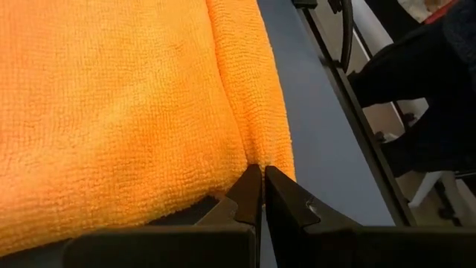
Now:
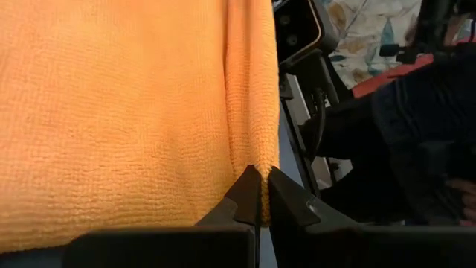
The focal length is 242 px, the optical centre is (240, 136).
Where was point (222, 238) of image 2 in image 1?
on the gripper
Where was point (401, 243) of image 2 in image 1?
on the gripper
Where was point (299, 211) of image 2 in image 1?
on the gripper
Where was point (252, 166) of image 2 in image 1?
on the gripper
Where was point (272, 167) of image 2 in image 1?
on the gripper
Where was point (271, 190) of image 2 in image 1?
on the gripper
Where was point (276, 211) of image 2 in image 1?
on the gripper
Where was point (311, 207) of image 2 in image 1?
on the gripper
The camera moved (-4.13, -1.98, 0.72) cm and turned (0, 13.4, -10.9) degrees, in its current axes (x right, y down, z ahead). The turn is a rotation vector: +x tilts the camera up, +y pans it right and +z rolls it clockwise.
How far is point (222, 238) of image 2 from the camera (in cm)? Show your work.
In image 1: it moves with the camera, so can't triangulate
Depth ≈ 3.5 cm
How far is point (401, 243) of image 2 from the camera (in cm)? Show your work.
In image 1: it moves with the camera, so can't triangulate
Depth ≈ 3.5 cm
